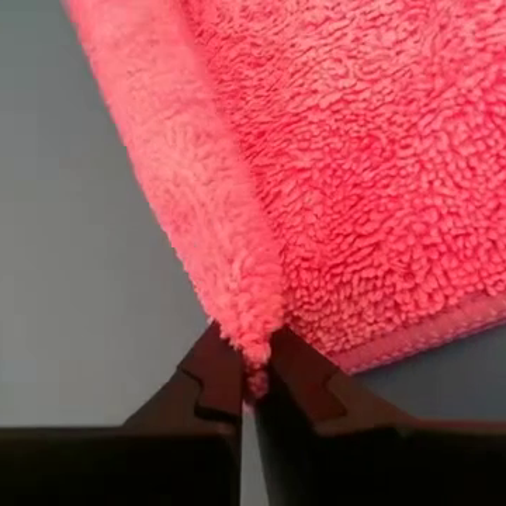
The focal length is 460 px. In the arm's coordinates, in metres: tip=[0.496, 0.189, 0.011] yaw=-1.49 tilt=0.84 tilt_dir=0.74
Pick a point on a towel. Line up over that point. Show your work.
Towel: at (385, 145)
Where the gripper would land: (246, 333)
Gap right in the image ≈ 0.037 m
Gap up in the image ≈ 0.040 m
Image right, in the arm's axes = (cos(yaw), sin(yaw)) = (cos(-1.49), sin(-1.49)) = (0.081, -0.997)
Image up, in the arm's axes = (-sin(yaw), cos(yaw)) = (0.997, 0.081)
Move = gap right × image right + gap up × image up = 0.037 × (0.081, -0.997) + 0.040 × (0.997, 0.081) = (0.043, -0.034) m
New position = tip + move = (0.496, 0.189) + (0.043, -0.034) = (0.539, 0.155) m
Distance to move = √(0.043² + (-0.034)²) = 0.055 m
Lined up already (within 0.02 m)? 0.055 ≥ 0.02, so no
